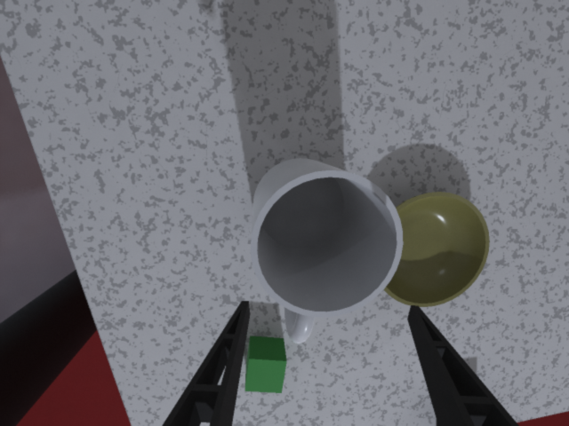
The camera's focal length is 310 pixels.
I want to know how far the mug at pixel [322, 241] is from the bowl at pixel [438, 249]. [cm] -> 9.6 cm.
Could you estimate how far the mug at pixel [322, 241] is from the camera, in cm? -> 24.2 cm.
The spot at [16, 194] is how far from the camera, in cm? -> 51.3 cm.
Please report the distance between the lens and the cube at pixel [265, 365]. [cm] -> 23.5 cm.
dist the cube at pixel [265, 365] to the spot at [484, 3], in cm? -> 30.1 cm.
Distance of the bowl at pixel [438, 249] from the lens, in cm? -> 25.3 cm.
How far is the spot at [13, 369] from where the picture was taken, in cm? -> 30.4 cm.
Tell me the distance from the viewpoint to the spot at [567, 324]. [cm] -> 28.5 cm.
